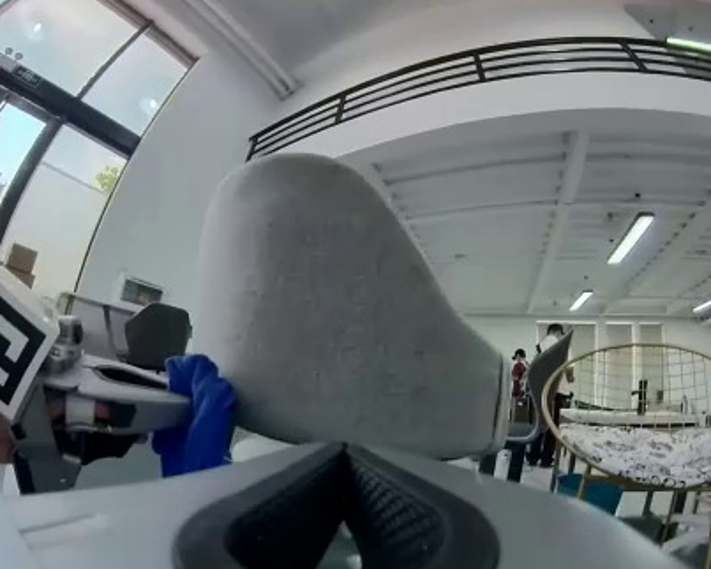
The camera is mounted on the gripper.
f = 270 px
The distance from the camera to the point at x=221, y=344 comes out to 232 millimeters.
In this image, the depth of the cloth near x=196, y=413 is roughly 179 millimeters.
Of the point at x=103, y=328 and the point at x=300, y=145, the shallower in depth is the point at x=103, y=328.
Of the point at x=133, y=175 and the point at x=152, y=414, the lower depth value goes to the point at x=152, y=414.
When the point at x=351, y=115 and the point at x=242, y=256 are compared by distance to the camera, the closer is the point at x=242, y=256.
